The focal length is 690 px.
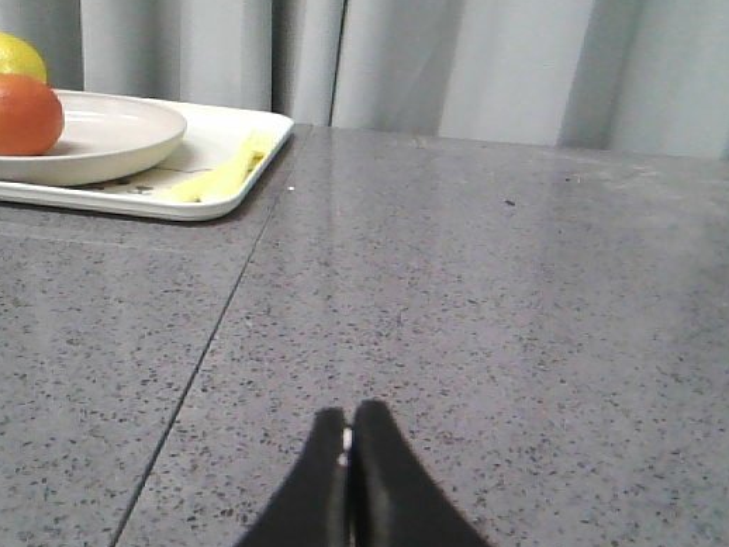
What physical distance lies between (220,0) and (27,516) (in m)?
0.521

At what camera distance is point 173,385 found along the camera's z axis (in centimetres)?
26.0

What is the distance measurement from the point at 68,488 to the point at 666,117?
609mm

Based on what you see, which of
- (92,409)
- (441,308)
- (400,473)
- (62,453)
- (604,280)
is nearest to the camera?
(400,473)

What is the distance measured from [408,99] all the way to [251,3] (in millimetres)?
167

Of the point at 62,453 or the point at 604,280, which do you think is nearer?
the point at 62,453

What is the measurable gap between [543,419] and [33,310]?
0.222 meters

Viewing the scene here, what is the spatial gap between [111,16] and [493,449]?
1.811 ft

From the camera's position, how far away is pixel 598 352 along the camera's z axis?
1.000ft

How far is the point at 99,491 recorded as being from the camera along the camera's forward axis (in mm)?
209

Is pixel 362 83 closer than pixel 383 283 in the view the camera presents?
No

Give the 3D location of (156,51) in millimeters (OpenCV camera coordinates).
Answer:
(-197, -211, 654)

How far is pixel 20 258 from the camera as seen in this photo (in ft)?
1.163

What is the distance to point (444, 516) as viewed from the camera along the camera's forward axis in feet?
0.263

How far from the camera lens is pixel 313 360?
283mm

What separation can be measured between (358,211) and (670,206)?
235mm

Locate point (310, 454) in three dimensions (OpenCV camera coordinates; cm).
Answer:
(-0.8, 2.5, 9.6)

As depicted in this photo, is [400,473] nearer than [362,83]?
Yes

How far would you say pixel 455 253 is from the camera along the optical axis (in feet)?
1.303

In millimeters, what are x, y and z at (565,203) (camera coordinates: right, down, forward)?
(145, -51, 502)

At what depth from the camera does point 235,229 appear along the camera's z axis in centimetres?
40.7

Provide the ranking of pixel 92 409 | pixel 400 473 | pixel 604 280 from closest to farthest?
pixel 400 473 < pixel 92 409 < pixel 604 280

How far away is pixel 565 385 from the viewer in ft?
0.915
